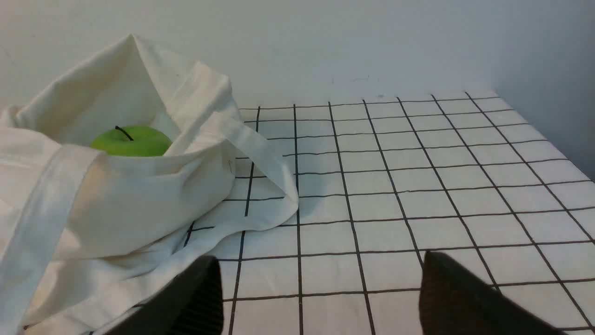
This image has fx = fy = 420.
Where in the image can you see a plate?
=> not in this picture
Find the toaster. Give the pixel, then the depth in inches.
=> toaster not found
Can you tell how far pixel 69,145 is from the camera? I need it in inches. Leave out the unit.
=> 10.6
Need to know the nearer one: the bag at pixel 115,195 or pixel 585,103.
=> bag at pixel 115,195
